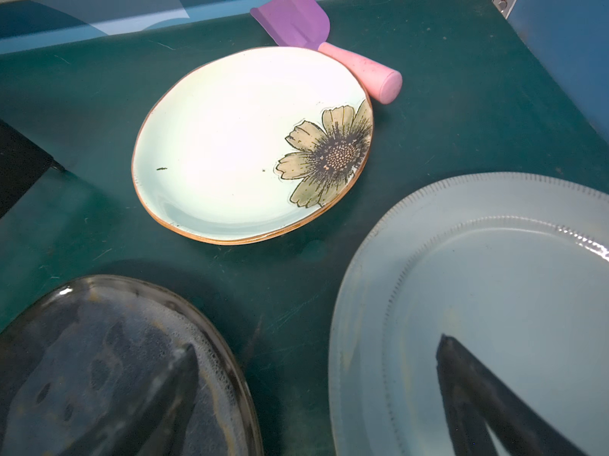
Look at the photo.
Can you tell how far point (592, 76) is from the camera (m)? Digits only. 0.238
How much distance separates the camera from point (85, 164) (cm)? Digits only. 23.5
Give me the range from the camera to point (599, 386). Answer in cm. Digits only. 13.3
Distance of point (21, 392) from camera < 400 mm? Yes.
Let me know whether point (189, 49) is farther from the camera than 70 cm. No.
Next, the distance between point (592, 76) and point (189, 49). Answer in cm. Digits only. 43.5
